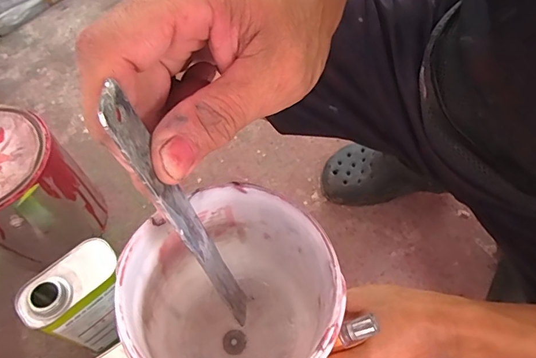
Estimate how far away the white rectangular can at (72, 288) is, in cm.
55.0
